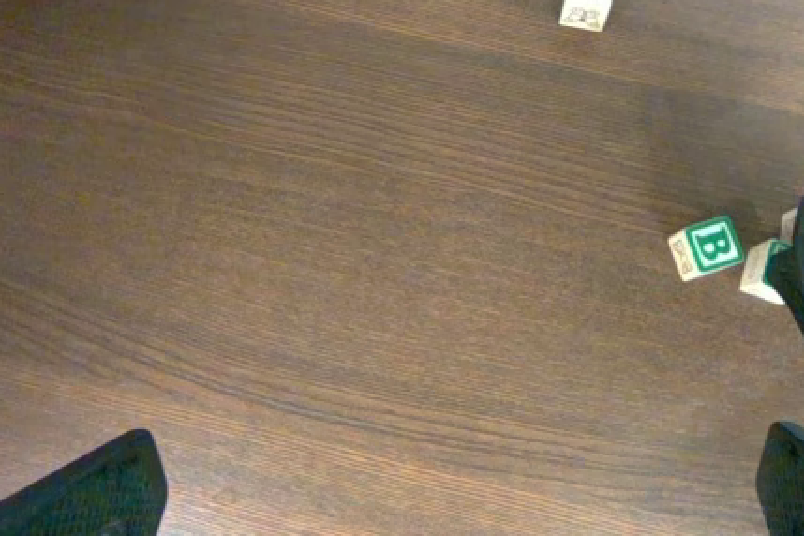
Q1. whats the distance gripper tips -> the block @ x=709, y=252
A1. Around 12.3 inches to the block @ x=709, y=252.

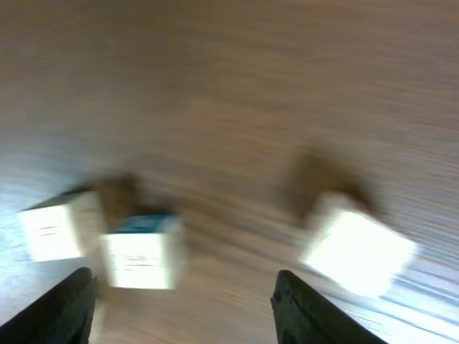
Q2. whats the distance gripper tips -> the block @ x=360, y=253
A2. Around 3.4 inches to the block @ x=360, y=253.

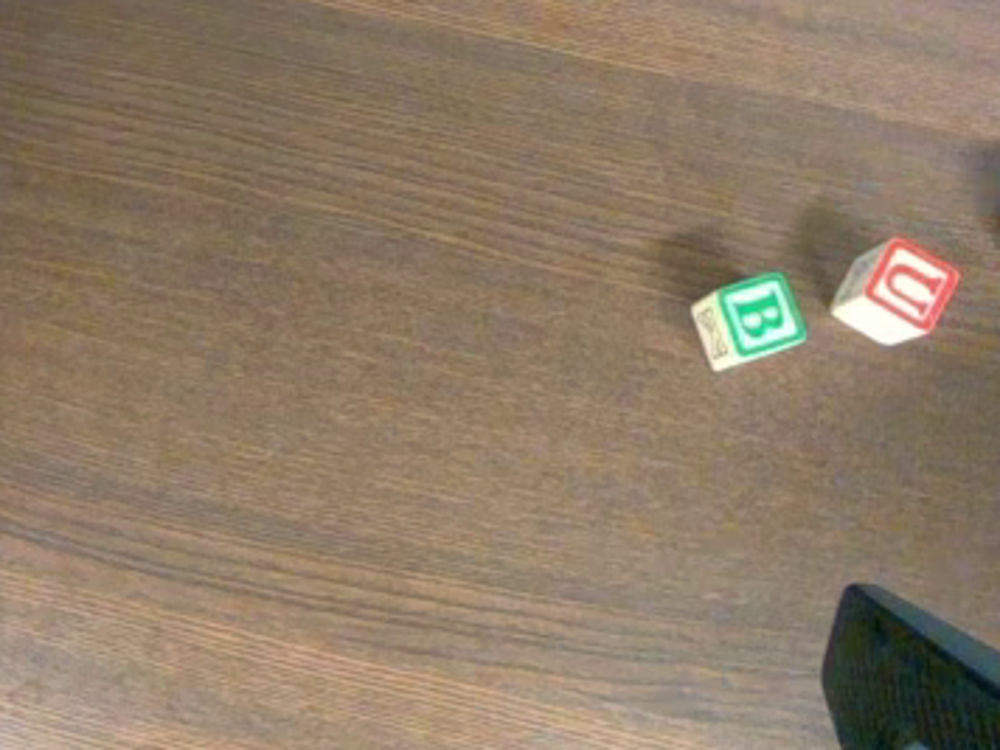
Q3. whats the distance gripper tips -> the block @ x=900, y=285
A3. Around 13.7 inches to the block @ x=900, y=285.

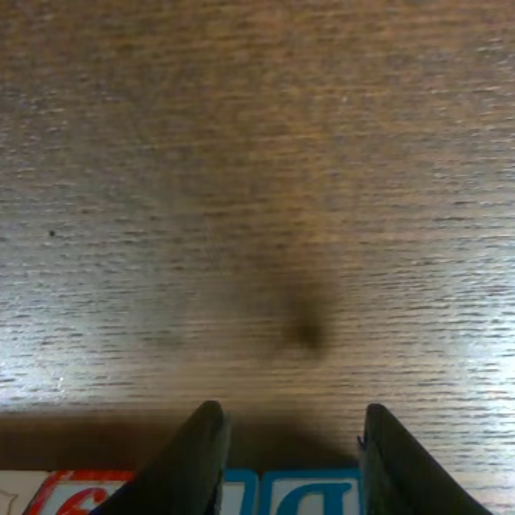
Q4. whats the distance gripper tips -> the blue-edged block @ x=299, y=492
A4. Around 1.3 inches to the blue-edged block @ x=299, y=492.

